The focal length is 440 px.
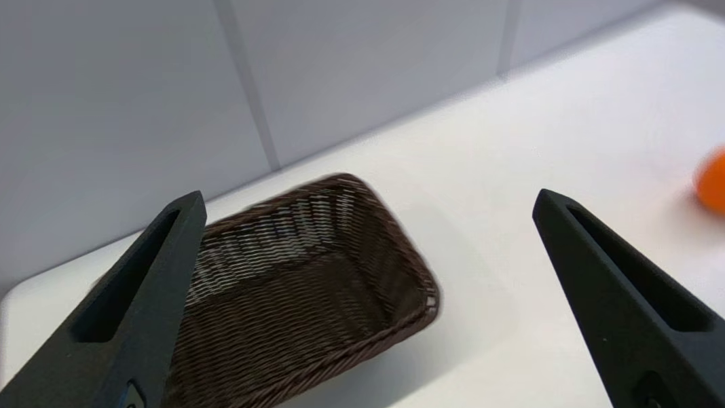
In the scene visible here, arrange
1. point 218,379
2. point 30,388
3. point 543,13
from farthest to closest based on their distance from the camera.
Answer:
point 543,13 > point 218,379 > point 30,388

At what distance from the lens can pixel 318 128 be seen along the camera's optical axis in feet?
2.08

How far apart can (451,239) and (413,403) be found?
20.2cm

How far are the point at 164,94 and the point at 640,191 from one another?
1.925 feet

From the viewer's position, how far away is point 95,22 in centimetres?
42.2

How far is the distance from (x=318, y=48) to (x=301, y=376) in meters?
0.39

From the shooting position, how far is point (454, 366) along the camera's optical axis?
436 mm

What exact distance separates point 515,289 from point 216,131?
1.340 ft

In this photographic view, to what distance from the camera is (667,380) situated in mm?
74

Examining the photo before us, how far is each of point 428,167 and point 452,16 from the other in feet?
0.70

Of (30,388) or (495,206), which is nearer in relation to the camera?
(30,388)

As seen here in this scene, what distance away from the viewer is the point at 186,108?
1.704 feet

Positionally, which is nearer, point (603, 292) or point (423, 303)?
point (603, 292)

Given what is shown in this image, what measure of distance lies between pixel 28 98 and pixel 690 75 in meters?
0.89

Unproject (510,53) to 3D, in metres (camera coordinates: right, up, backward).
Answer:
(0.238, 0.244, -0.728)

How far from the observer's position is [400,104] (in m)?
0.68

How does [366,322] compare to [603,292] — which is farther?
[366,322]

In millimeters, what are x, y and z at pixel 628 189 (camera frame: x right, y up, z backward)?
(334, 18, -563)

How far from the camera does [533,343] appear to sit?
44.4 cm

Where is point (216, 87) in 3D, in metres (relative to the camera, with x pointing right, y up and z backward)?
(-0.176, 0.139, -0.522)

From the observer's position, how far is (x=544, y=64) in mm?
758

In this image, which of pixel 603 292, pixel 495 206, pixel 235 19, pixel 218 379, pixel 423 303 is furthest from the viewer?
pixel 495 206

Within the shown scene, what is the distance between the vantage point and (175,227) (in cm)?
10.1
